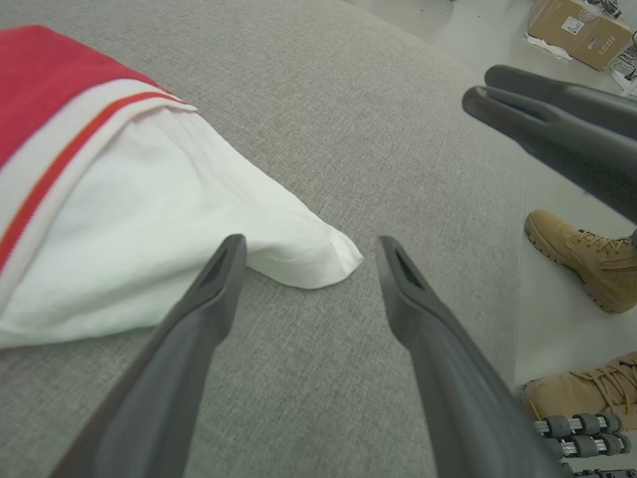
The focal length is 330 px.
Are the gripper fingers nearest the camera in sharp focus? No, they look blurry.
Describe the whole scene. Dark gripper fingers reach over a grey textured surface where a red and white piece of fabric is lying. To the right, a pair of tan lace-up boots can be seen on a pale floor, with another dark gripper above them. A cardboard box sits in the background.
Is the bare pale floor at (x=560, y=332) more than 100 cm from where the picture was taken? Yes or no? no
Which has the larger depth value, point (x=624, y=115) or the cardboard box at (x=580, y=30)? cardboard box at (x=580, y=30)
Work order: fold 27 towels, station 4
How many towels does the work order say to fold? 27 towels
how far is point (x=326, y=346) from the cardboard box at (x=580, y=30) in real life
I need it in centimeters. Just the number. 269.4
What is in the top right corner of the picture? It is a brown cardboard box with a white label on it.
